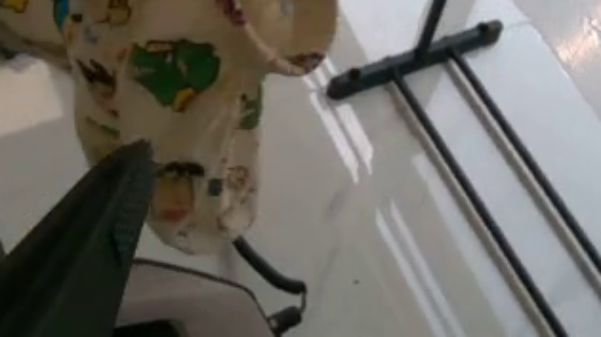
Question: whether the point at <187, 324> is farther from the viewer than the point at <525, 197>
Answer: No.

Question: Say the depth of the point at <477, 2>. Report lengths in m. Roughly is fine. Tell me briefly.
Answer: Looks like 1.08 m.

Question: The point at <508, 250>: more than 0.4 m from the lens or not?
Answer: Yes.

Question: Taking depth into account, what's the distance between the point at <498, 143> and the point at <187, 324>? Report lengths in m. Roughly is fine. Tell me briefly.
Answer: Around 0.55 m, point to point.

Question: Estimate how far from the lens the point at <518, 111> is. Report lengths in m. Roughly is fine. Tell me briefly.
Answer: 0.98 m, roughly.

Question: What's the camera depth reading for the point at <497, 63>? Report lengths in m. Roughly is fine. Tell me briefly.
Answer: Roughly 1.02 m.

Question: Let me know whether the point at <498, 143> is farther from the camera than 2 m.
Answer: No.

